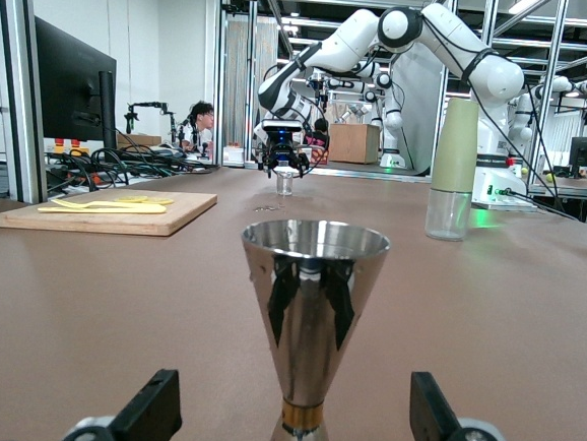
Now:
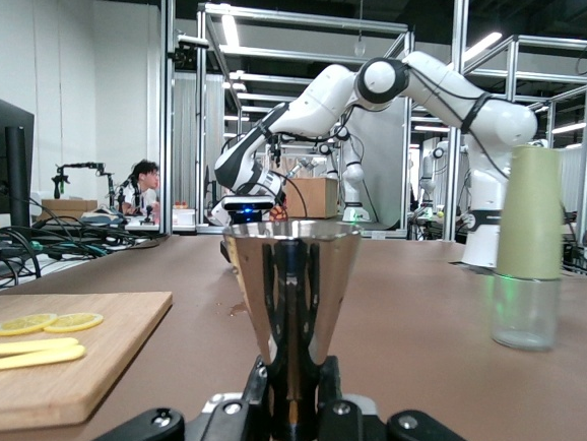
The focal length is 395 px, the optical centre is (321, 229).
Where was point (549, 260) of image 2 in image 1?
[463, 178]
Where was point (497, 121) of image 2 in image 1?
[489, 75]
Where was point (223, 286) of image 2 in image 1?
[255, 197]
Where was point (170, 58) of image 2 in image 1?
[224, 9]
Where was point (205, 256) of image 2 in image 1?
[246, 182]
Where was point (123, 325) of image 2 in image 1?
[186, 205]
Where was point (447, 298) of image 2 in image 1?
[418, 215]
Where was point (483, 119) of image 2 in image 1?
[480, 72]
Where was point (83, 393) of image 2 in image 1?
[168, 222]
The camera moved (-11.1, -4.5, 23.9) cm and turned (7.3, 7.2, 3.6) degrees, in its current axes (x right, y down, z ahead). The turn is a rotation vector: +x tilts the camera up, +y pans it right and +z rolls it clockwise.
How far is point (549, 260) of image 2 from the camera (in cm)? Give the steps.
Match in image 1: (463, 178)
Lens distortion: small
With the camera's turn undone = (463, 178) rotated by (-7.3, -7.2, -3.6) degrees = (406, 223)
Shift in x = 406 − 549 = -143 px
Pixels from centre = 406 − 321 = 85 px
Depth = (focal length × move right − pixels from centre × move ahead) / shift = (395 × (-11.1) − 85 × 23.9) / (-143) = (-4384.5 − 2031.5) / (-143) = -6416 / (-143) = 44.9 cm
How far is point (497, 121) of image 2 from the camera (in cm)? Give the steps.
Match in image 1: (489, 75)
Lens distortion: small
With the camera's turn undone = (489, 75) rotated by (-7.3, -7.2, -3.6) degrees = (420, 128)
Shift in x = 420 − 497 = -77 px
Pixels from centre = 420 − 321 = 99 px
Depth = (focal length × move right − pixels from centre × move ahead) / shift = (395 × (-11.1) − 99 × 23.9) / (-77) = (-4384.5 − 2366.1) / (-77) = -6750.6 / (-77) = 87.7 cm
